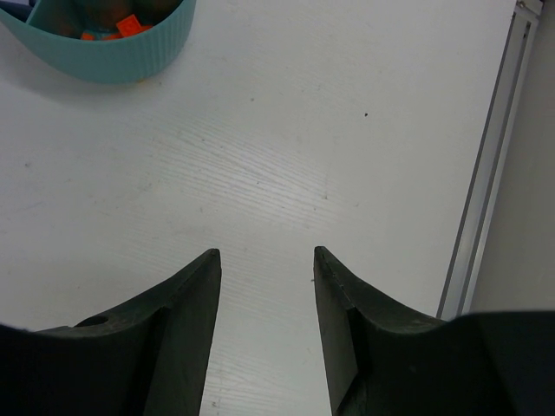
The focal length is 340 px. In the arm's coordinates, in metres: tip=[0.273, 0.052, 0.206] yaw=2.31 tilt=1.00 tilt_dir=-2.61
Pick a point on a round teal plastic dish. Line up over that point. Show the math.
Round teal plastic dish: pixel (127, 60)
Going straight down, the gripper lands at: (215, 248)
Offset right in the image ≈ -0.073 m
Offset up in the image ≈ 0.135 m
Image right, in the arm's axes = (cos(yaw), sin(yaw)) = (cos(2.31), sin(2.31)) = (-0.674, 0.739)
Image up, in the arm's axes = (-sin(yaw), cos(yaw)) = (-0.739, -0.674)
Move = offset right * image right + offset up * image up = -0.073 * (-0.674, 0.739) + 0.135 * (-0.739, -0.674) = (-0.051, -0.145) m
New position = tip + move = (0.273, 0.052) + (-0.051, -0.145) = (0.222, -0.093) m
Distance to move = sqrt((-0.051)^2 + (-0.145)^2) = 0.154 m
Lined up before moving (within 0.02 m)? 0.154 >= 0.02, so no
